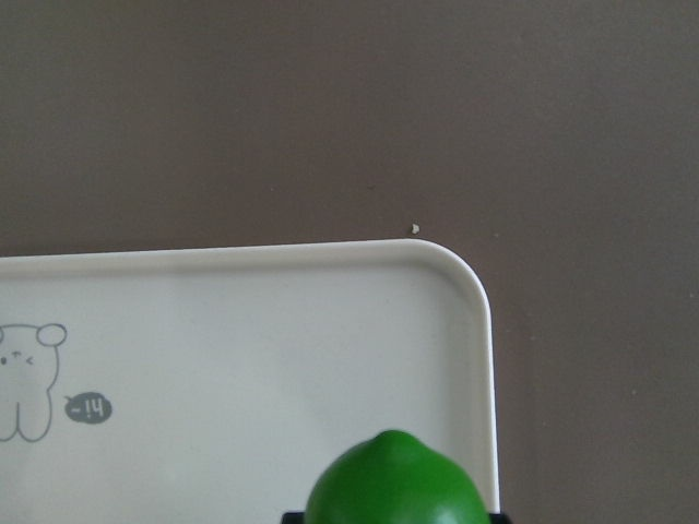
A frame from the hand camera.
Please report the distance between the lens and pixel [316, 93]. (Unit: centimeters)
25cm

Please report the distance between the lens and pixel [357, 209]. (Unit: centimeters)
24cm

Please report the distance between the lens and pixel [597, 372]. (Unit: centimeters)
21cm

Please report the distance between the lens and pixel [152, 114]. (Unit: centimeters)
27cm

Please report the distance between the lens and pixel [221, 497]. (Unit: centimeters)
24cm

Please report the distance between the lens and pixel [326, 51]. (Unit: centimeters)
25cm

